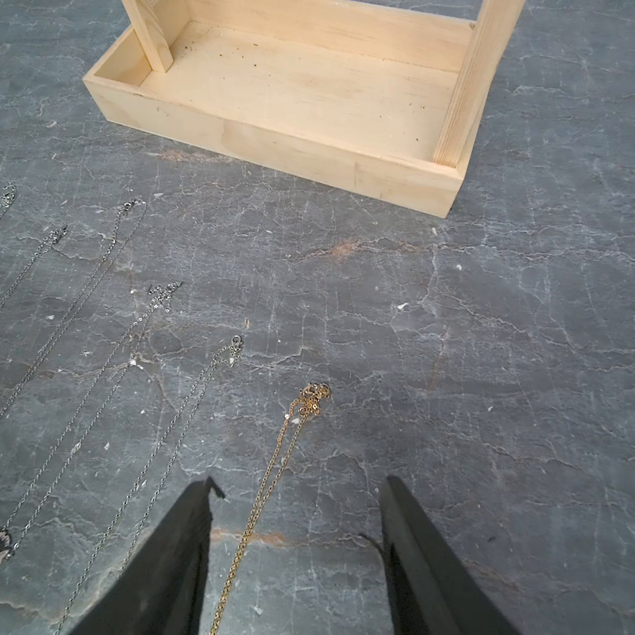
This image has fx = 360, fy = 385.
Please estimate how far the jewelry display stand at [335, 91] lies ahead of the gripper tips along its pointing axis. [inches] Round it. roughly 12 inches
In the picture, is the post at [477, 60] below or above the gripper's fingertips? above
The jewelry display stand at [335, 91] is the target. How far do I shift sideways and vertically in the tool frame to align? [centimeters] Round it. 3 centimeters right, 11 centimeters up
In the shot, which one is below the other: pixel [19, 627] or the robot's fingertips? pixel [19, 627]
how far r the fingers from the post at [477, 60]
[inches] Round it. roughly 8 inches
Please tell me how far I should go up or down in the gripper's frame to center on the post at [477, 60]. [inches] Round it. 4 inches up
